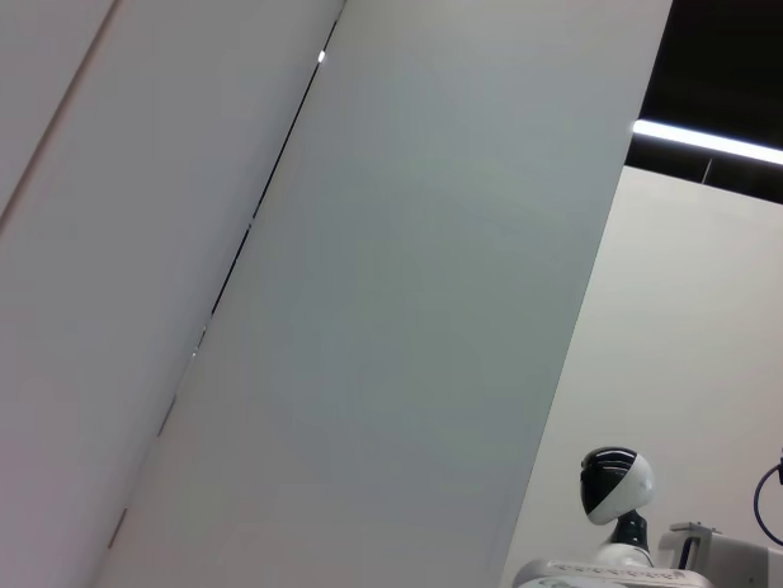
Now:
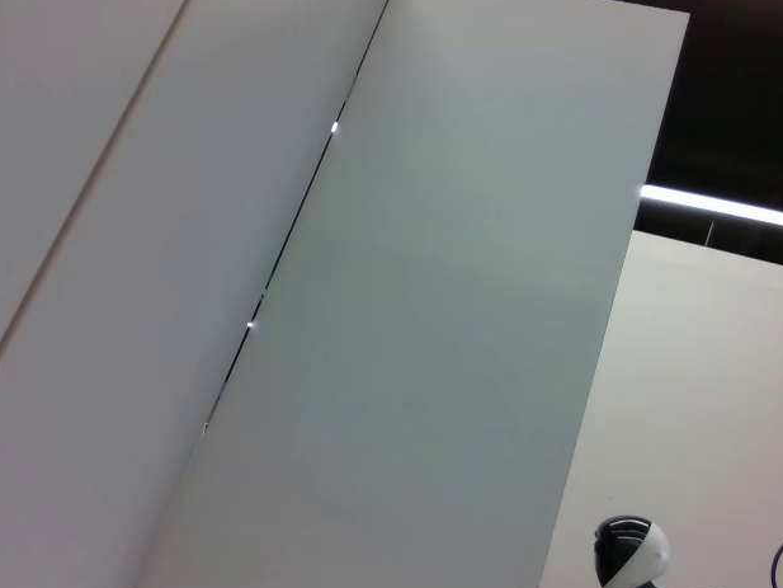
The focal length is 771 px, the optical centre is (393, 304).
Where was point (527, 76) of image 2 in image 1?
[522, 0]
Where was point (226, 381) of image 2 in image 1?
[215, 308]
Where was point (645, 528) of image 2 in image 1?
[630, 459]
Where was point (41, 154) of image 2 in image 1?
[18, 67]
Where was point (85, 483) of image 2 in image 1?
[75, 402]
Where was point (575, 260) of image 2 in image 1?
[565, 190]
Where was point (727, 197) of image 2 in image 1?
[727, 134]
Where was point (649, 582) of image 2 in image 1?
[633, 510]
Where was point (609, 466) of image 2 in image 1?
[599, 401]
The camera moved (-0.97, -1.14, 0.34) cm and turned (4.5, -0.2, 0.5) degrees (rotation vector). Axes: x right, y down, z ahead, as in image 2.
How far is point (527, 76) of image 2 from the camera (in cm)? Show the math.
Same point in image 1: (522, 0)
Lens distortion: small
Corrected for the turn = (522, 0) rotated by (-4.5, 0.2, -0.5) degrees = (519, 67)
Parallax in y = 67 - 76 = -9 px, too small to triangulate
Depth by eye ≈ 99.2 cm
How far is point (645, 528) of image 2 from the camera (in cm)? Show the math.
Same point in image 1: (630, 459)
Lens distortion: small
Corrected for the turn = (630, 459) rotated by (-4.5, 0.2, -0.5) degrees = (639, 521)
Parallax in y = 521 - 528 = -7 px, too small to triangulate
Depth by eye ≈ 201.3 cm
